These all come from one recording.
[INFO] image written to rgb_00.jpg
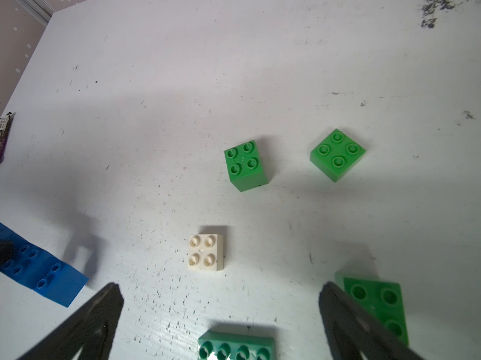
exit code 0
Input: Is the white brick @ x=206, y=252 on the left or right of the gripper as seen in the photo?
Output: left
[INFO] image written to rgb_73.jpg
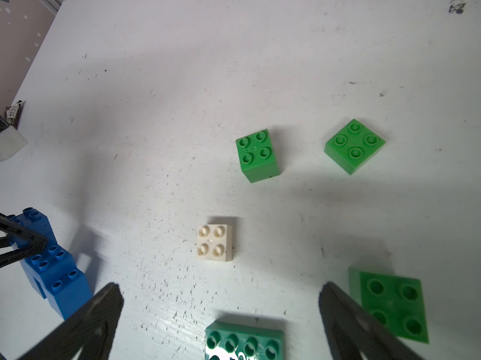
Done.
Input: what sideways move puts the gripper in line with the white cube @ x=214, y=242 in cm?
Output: left by 0.7 centimeters
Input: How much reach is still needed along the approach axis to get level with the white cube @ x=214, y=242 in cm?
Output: around 8.6 centimeters
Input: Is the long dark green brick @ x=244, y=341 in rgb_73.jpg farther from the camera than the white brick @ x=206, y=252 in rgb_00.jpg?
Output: nope
